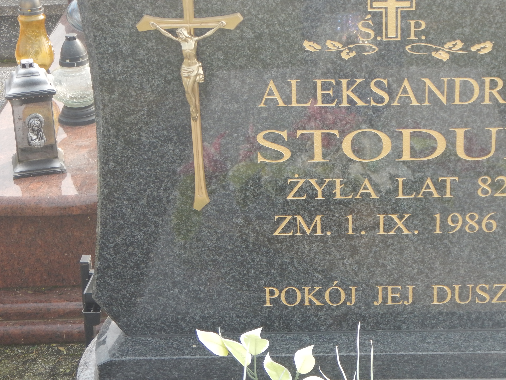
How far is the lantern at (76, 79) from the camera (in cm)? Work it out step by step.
Edge pixels: (66, 33), (77, 125)
Actual size ~ 26.3 cm
Size in pixels = sqrt((77 - 66)**2 + (125 - 33)**2) = 93 px
Focal length ~ 1230 px
Distance = focal length * actual size / size in pixels = 1230 * 26.3 / 93 = 347.8 cm
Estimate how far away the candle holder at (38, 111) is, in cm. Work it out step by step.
Edge pixels: (26, 58), (39, 175)
Actual size ~ 30.2 cm
Size in pixels = sqrt((39 - 26)**2 + (175 - 58)**2) = 118 px
Distance = focal length * actual size / size in pixels = 1230 * 30.2 / 118 = 314.8 cm
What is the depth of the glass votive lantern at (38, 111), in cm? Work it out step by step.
Edge pixels: (27, 58), (40, 174)
Actual size ~ 30.1 cm
Size in pixels = sqrt((40 - 27)**2 + (174 - 58)**2) = 117 px
Distance = focal length * actual size / size in pixels = 1230 * 30.1 / 117 = 316.4 cm
